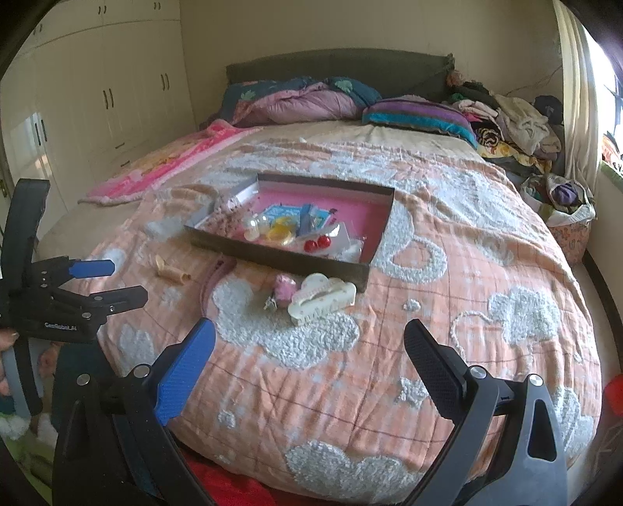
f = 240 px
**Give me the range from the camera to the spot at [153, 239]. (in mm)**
394

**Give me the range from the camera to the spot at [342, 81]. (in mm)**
1135

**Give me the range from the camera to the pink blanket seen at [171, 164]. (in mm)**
769

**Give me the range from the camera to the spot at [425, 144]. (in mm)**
820

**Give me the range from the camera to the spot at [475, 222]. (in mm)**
370

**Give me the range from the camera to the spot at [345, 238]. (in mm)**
302

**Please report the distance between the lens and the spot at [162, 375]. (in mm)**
67

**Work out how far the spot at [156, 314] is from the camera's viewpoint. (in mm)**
271

